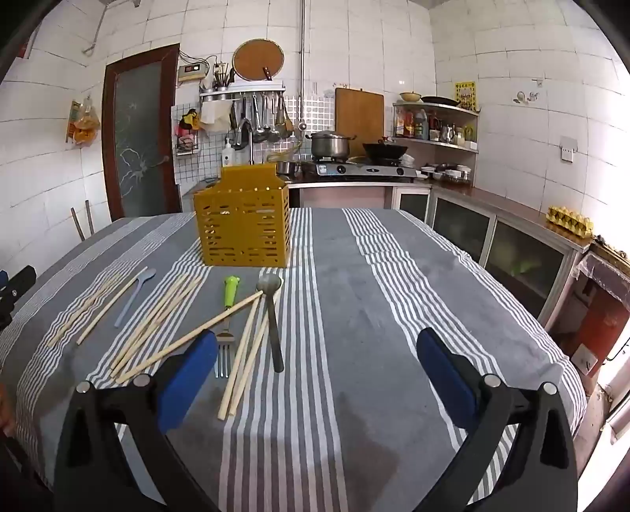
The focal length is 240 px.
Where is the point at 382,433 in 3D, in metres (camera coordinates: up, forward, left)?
(-0.132, 0.144, -0.050)

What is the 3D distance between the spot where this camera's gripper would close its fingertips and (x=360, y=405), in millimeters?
99

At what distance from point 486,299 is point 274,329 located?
29.0cm

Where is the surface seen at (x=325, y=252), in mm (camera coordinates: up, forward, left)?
(11, 426, -17)

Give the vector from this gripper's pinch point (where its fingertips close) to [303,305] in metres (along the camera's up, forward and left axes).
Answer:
(-0.020, 0.162, 0.016)

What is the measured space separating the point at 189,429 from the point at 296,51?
2009 mm

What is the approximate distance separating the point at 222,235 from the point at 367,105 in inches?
70.11

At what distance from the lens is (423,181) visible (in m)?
1.54

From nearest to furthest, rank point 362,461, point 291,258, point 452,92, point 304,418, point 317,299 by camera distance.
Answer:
point 362,461
point 304,418
point 317,299
point 291,258
point 452,92

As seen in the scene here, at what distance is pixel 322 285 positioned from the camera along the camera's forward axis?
32.9 centimetres

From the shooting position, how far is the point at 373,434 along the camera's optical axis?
0.469 ft

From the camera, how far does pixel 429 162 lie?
195.1cm

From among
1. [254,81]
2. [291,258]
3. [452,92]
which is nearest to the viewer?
[291,258]

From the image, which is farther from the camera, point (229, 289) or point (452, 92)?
point (452, 92)

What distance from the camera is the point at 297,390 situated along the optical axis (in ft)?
0.61

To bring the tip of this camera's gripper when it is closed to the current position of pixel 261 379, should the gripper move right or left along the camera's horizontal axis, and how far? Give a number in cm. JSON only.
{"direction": "left", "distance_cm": 5.0}

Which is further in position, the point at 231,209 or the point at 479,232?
the point at 479,232

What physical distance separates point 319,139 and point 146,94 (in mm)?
1338

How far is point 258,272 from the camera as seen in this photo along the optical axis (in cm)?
36.3

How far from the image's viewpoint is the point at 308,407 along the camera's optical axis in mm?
169

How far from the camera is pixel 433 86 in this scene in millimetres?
1662

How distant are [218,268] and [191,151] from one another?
1284 millimetres

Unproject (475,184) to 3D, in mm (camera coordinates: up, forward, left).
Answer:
(599, 1584, -1297)

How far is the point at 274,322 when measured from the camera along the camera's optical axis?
259 mm

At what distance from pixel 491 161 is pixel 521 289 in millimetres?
1056

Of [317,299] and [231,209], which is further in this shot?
[231,209]

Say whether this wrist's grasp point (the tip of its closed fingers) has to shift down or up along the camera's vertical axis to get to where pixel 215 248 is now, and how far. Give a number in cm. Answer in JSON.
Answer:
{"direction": "up", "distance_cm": 5.4}
